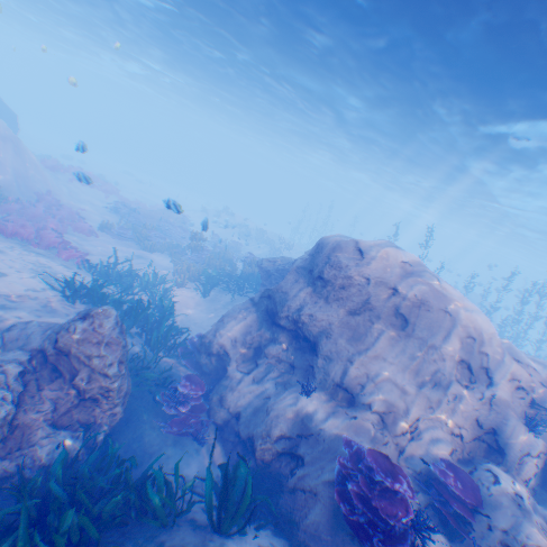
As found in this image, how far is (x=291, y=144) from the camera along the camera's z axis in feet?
154

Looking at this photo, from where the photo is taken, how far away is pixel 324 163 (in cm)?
5114

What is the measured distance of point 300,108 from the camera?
27978 mm

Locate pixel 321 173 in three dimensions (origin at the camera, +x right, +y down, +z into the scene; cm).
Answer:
(894, -1813, 6435)

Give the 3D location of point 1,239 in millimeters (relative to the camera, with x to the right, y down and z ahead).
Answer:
(-9612, -1212, 13459)

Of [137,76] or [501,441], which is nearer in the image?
[501,441]

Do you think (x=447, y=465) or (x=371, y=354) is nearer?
(x=447, y=465)

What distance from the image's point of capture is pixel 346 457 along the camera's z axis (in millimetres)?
6454

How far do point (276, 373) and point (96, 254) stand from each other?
472 inches

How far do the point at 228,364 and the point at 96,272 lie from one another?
25.7ft

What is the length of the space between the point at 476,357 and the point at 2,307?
12.1m

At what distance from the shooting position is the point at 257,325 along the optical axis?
1102 centimetres

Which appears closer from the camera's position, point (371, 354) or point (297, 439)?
point (297, 439)

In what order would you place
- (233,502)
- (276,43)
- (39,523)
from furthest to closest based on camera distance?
(276,43) → (233,502) → (39,523)

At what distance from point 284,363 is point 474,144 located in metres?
17.6

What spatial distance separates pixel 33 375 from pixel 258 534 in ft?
17.2

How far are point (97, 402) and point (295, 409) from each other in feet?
14.0

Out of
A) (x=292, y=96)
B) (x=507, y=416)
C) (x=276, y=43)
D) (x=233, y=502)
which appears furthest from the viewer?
(x=292, y=96)

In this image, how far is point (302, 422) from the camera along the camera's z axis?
7975 millimetres

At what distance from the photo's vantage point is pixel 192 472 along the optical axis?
833 centimetres

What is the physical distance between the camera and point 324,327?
9.49 meters

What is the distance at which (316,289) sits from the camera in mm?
10026

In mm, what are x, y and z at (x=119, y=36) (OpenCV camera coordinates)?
(-12654, -19701, 30480)
